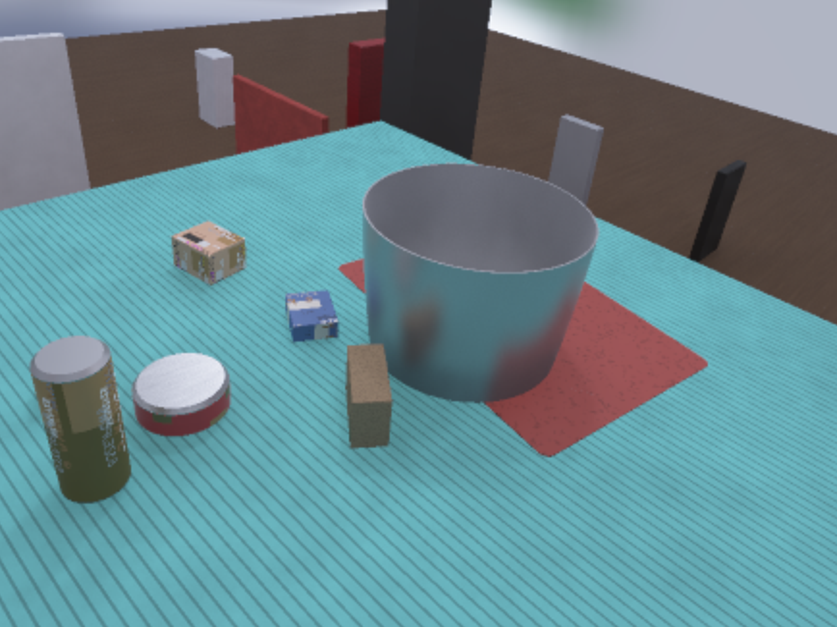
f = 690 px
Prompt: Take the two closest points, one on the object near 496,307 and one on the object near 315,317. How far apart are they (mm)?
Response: 32mm.

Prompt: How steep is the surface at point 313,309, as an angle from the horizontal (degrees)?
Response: 0°.

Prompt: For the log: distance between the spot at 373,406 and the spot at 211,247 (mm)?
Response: 339mm.

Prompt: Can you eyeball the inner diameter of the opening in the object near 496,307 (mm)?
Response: 240mm.

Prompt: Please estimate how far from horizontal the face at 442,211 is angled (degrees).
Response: 85°.

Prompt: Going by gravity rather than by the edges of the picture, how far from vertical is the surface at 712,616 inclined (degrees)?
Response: 90°.

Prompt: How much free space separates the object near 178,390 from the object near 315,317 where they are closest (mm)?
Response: 96mm.

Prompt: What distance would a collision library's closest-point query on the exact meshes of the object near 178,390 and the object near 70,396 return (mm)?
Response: 33mm.

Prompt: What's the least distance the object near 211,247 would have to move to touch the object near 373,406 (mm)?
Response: 246mm.

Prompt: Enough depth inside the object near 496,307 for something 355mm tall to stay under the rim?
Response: No.

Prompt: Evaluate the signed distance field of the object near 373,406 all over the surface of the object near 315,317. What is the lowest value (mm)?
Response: 85mm.

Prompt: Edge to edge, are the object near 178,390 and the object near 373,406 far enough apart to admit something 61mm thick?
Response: Yes.

